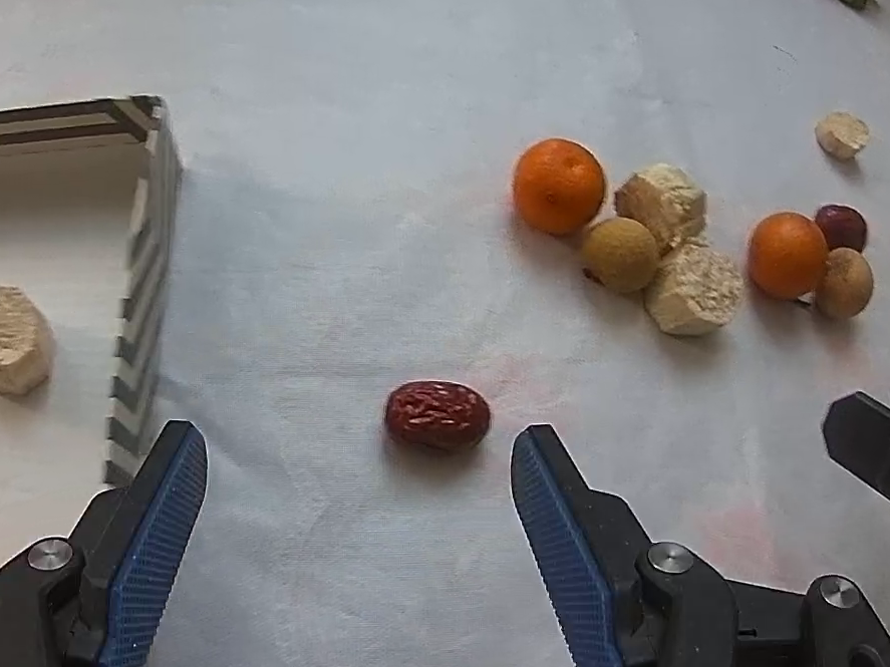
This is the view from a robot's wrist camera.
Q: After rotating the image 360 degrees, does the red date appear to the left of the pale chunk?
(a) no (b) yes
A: (a)
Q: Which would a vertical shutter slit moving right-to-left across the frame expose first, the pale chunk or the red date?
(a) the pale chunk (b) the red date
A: (b)
